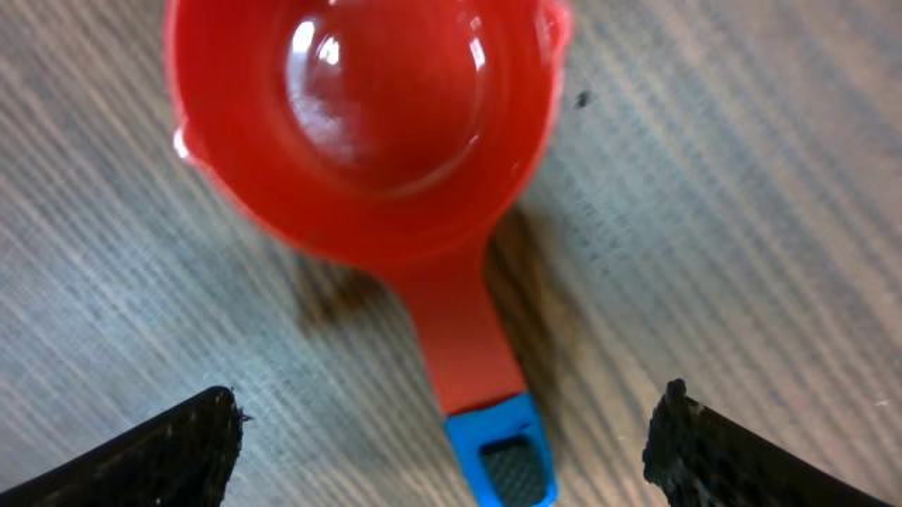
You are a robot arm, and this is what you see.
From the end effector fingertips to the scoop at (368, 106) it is 7.0 cm.
